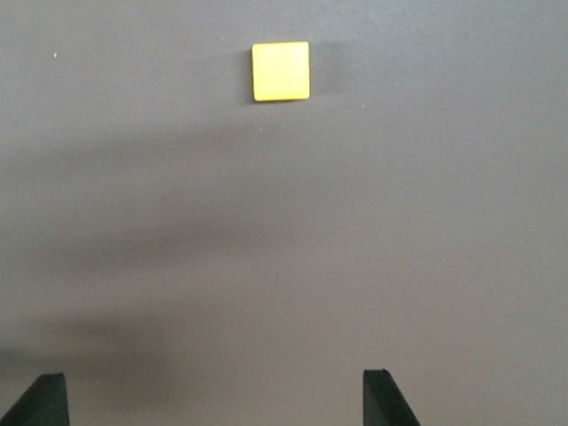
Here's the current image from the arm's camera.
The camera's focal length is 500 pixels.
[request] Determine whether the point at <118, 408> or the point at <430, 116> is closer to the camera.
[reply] The point at <430, 116>
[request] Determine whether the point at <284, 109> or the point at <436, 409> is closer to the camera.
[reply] The point at <284, 109>
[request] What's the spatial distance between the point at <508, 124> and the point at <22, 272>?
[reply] 54.2cm
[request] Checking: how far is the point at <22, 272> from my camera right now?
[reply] 54.7cm
